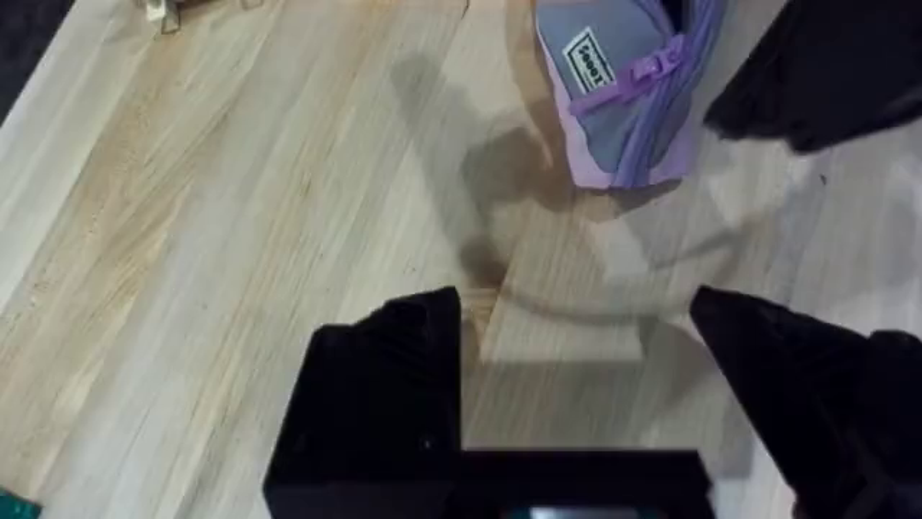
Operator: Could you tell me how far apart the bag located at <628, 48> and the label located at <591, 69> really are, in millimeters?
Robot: 21
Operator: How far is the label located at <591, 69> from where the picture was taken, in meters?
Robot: 0.281
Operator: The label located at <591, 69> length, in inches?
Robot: 1.2
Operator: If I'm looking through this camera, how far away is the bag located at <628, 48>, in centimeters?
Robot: 27.1
